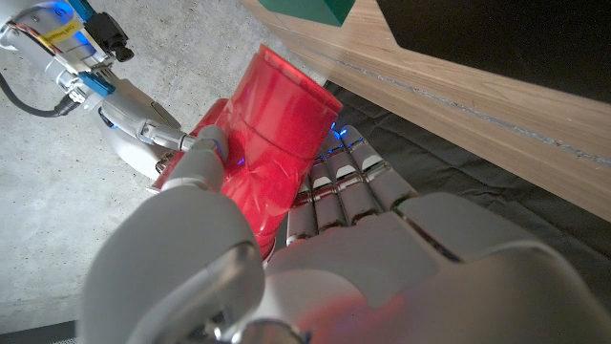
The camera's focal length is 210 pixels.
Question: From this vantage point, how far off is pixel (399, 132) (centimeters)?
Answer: 72.7 cm

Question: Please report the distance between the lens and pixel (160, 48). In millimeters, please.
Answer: 693 mm

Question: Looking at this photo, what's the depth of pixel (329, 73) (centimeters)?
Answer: 81.6 cm

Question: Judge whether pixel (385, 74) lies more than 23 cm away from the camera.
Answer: Yes

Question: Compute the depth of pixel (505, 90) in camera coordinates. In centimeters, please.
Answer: 26.9 cm

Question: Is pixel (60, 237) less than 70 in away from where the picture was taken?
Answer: Yes

